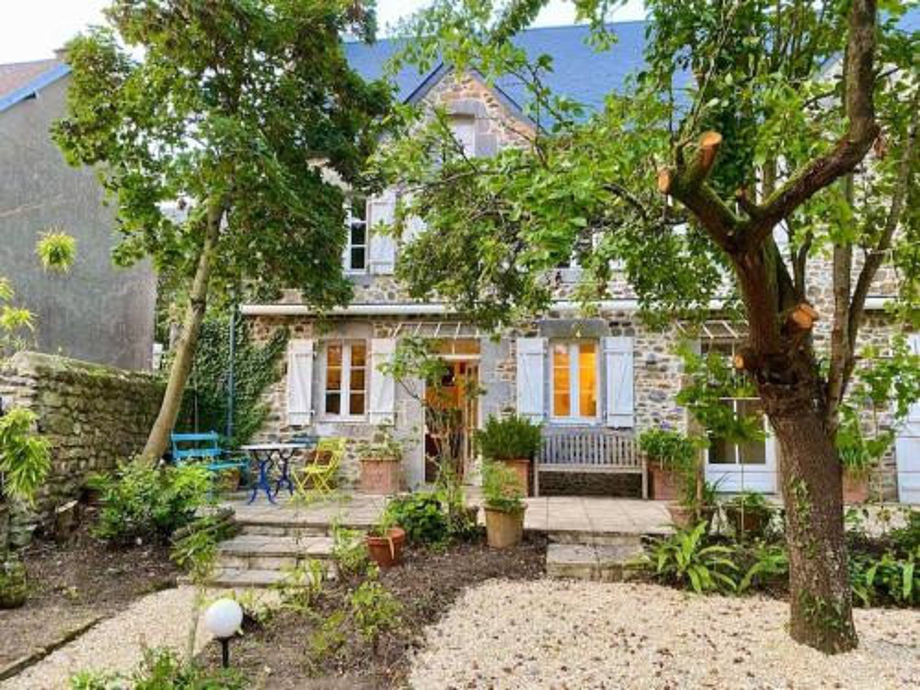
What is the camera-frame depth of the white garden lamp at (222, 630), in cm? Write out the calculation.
Edge pixels: (205, 610), (228, 666)
True size across the line of sight ≈ 28.2 cm
Size in pixels = √((228 − 205)² + (666 − 610)²) = 61 px
Focal length ≈ 620 px
Distance = focal length × true size ÷ size in pixels = 620 × 28.2 ÷ 61 = 286.6 cm
